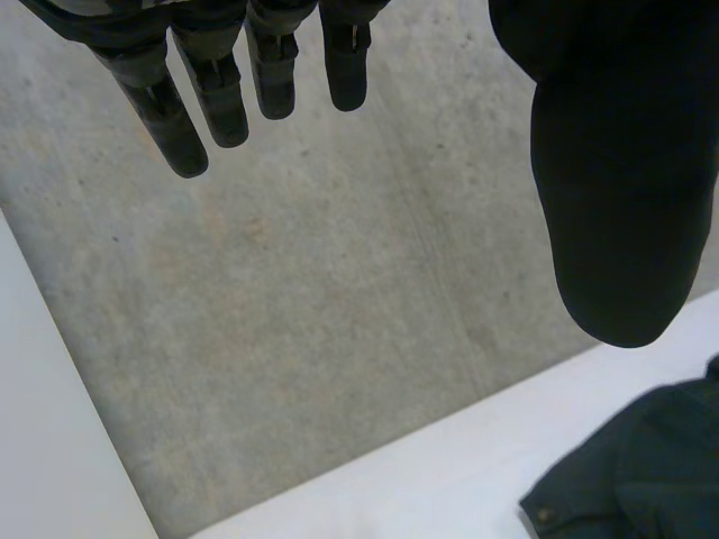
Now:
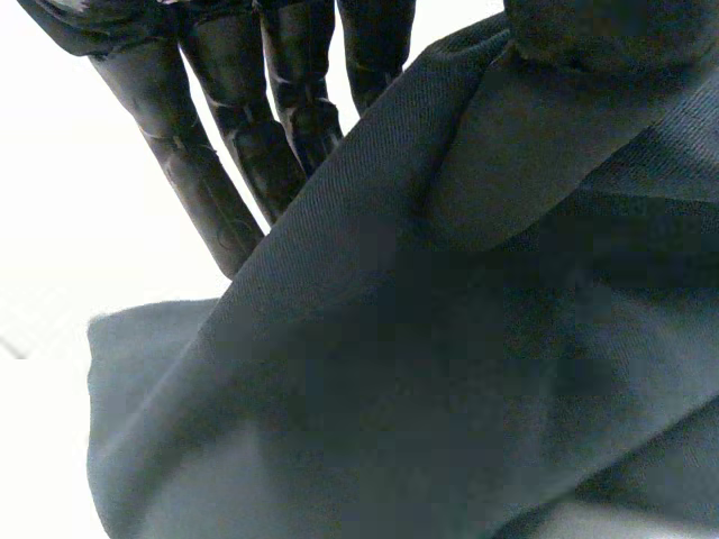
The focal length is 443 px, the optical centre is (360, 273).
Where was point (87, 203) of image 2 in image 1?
[253, 415]
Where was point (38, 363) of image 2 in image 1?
out of view
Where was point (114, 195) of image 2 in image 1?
[275, 411]
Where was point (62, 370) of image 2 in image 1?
out of view
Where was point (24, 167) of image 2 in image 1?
[217, 382]
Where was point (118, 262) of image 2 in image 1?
[264, 466]
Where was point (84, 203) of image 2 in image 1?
[252, 415]
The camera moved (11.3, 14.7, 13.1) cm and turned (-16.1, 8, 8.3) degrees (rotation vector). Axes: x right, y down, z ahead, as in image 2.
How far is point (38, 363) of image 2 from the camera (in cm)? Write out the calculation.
Match in image 1: out of view, so can't triangulate
Depth ≈ 59.4 cm
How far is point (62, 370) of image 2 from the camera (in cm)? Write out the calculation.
Match in image 1: out of view, so can't triangulate
Depth ≈ 55.1 cm
